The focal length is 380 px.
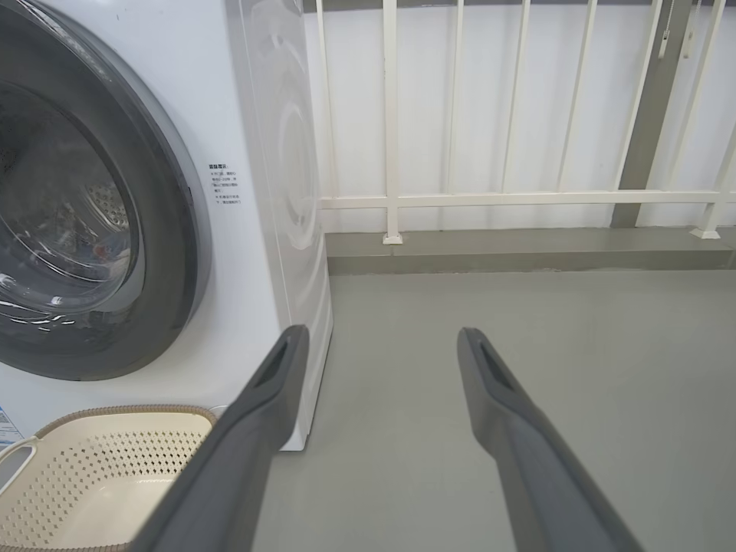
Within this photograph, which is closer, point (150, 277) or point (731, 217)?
point (150, 277)

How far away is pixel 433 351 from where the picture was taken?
34.78 inches

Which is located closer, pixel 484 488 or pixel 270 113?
pixel 270 113

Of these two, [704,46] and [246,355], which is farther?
[704,46]

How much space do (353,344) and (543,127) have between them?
3.072 feet

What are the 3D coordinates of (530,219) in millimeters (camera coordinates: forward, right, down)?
(1430, 621, -215)

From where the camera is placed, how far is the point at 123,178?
0.41m

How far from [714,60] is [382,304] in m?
1.27

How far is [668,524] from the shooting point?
1.611 feet

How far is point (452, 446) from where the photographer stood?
0.64 meters

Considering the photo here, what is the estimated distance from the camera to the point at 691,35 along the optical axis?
1.09 meters

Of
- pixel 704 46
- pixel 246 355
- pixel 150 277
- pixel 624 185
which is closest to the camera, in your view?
pixel 150 277

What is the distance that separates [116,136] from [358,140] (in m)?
0.95

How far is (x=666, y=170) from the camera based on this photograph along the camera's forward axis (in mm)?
1283

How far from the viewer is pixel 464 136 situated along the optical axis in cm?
123.9

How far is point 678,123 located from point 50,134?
1660 mm

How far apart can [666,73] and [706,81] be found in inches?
4.94

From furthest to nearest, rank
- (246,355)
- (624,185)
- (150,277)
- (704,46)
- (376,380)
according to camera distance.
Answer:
(624,185)
(704,46)
(376,380)
(246,355)
(150,277)

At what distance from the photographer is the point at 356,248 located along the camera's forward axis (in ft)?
4.37

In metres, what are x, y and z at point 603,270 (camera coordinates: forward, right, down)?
(1.236, 0.782, -0.019)

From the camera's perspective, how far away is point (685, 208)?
1344mm

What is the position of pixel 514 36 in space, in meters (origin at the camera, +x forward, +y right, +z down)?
(1.100, 0.437, -0.715)

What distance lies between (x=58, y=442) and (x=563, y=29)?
153.1 centimetres
